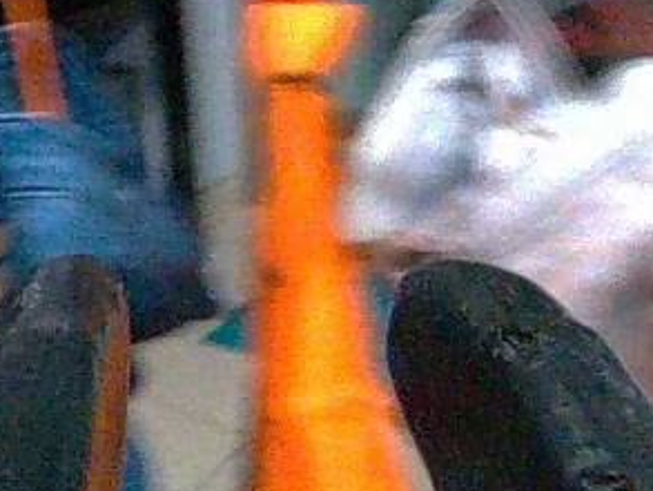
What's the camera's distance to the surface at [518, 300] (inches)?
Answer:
3.4 in.
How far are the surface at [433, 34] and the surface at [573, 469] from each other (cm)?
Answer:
64.7 cm.
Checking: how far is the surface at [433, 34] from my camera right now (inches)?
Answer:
27.1 in.
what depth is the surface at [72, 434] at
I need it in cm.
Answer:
6.6 cm.
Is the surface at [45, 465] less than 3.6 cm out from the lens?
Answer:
No.
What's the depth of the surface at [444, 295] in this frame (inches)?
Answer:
3.7 in.
